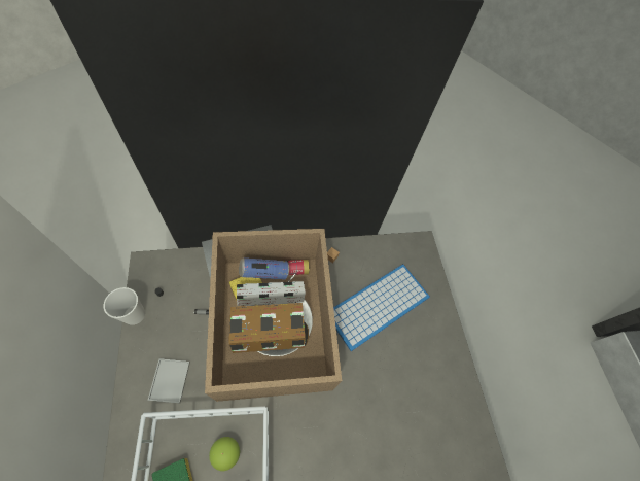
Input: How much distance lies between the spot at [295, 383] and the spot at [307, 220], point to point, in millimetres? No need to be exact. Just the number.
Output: 974
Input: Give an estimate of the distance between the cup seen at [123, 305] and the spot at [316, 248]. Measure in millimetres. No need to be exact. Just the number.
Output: 553
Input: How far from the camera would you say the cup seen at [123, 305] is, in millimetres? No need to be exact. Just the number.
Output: 1014
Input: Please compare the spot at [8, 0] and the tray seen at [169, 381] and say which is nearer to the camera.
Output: tray seen at [169, 381]
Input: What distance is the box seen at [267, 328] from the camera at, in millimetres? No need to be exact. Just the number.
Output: 866
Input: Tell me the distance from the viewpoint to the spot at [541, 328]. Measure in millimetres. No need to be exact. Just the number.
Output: 1852
